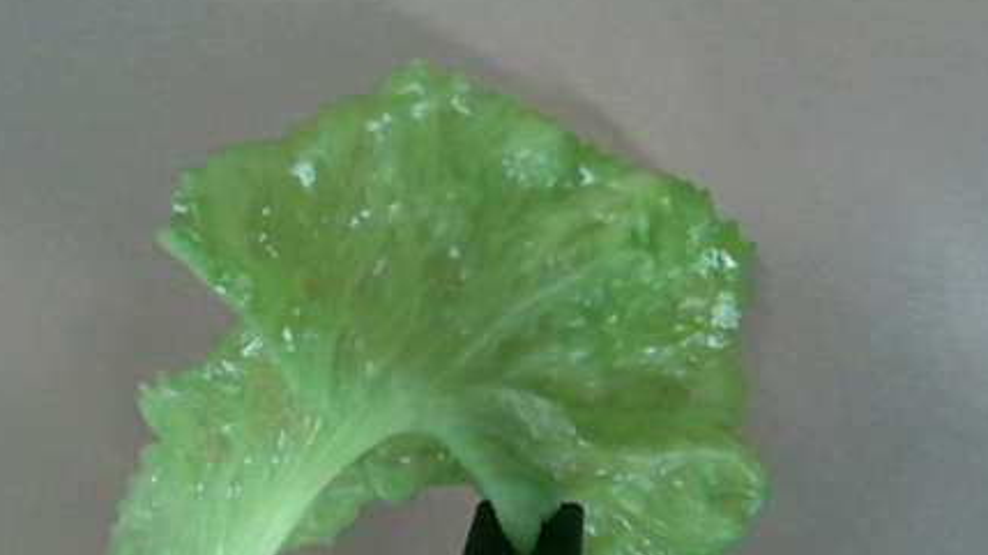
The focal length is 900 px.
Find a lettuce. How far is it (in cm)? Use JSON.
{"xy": [487, 305], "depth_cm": 15.3}
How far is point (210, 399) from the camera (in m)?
0.149
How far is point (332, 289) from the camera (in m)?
0.146
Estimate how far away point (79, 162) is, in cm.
22.2
